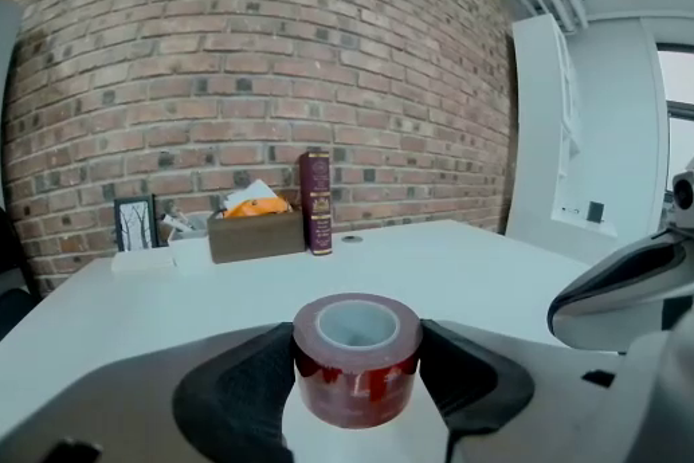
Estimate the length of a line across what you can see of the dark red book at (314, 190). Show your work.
Actual span ≈ 20.0 cm
Edges: (313, 150), (317, 254)
Apparent span = √((317 − 313)² + (254 − 150)²) = 104 px
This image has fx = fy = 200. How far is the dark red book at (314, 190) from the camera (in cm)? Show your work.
Distance from the camera = focal length × actual span / apparent span = 200 × 20.0 / 104 = 38.5 cm
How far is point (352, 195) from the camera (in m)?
0.57
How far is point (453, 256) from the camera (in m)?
0.43
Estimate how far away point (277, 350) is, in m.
0.07
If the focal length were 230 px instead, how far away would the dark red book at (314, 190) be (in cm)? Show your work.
Distance from the camera = focal length × actual span / apparent span = 230 × 20.0 / 104 = 44.2 cm
